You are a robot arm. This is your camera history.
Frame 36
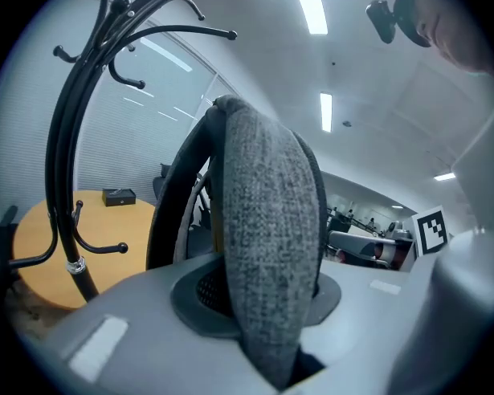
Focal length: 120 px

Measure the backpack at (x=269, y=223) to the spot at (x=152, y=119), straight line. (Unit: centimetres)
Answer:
approx. 148.1 cm
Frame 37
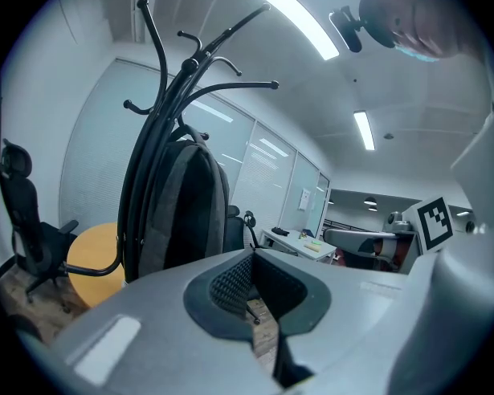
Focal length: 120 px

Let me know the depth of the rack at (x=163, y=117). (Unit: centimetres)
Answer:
approx. 16.7 cm
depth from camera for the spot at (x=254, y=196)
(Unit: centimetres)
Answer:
approx. 178.0 cm
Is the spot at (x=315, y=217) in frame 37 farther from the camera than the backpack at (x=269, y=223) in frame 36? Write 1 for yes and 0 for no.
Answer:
1
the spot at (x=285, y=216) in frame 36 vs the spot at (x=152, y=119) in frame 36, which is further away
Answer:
the spot at (x=152, y=119) in frame 36
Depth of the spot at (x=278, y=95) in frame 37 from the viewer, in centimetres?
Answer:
approx. 176.1 cm
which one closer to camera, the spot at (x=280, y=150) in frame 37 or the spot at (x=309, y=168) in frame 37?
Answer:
the spot at (x=280, y=150) in frame 37
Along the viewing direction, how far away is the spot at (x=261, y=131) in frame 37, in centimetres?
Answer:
approx. 168.6 cm
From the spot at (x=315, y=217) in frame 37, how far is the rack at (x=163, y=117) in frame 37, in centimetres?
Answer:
approx. 356.2 cm
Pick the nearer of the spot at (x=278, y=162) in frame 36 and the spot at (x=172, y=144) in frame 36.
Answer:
the spot at (x=278, y=162) in frame 36
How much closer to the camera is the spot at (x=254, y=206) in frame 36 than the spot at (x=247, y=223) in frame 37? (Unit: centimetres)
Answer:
144.0 cm
